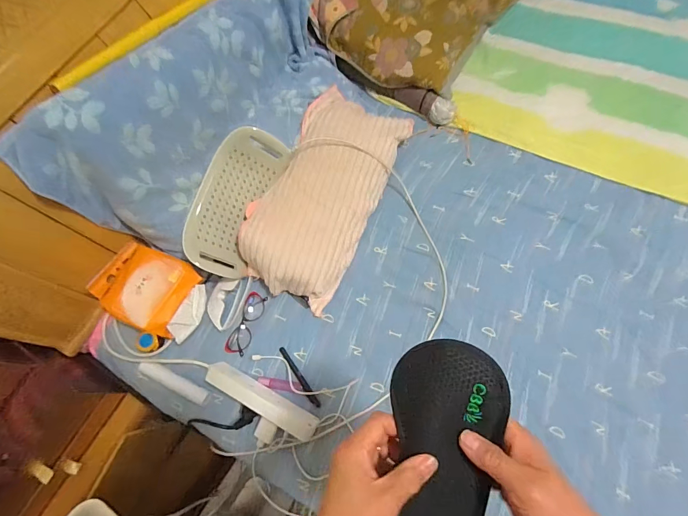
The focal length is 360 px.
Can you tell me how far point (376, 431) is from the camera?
307mm

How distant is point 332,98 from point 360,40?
18.5 centimetres

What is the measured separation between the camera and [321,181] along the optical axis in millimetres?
791

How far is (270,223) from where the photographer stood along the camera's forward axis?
746 mm

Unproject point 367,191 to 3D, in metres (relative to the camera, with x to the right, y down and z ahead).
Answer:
(0.053, -0.150, 0.816)

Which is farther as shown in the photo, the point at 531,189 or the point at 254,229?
the point at 531,189

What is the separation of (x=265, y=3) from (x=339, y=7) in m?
0.220

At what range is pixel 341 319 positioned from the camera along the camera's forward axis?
766mm

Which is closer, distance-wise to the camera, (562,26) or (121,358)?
(121,358)

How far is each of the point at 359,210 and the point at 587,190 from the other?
532 millimetres

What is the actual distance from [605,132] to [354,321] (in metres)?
0.763

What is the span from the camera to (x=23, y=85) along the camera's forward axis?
600 millimetres

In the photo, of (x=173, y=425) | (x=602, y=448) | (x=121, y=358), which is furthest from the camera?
(x=173, y=425)

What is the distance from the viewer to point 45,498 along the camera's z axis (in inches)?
26.98

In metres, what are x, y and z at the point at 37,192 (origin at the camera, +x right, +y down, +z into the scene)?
(-0.531, -0.114, 0.623)

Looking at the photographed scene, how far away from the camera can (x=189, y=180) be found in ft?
2.485

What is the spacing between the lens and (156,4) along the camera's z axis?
2.320 ft

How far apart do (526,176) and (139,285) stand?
0.895 metres

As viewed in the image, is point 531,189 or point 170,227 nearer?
point 170,227

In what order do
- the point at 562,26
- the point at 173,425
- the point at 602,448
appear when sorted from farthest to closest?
the point at 562,26
the point at 173,425
the point at 602,448

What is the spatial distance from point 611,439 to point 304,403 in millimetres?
573

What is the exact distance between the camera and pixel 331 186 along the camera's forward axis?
2.590 ft

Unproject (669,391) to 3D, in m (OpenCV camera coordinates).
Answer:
(0.618, 0.253, 0.681)
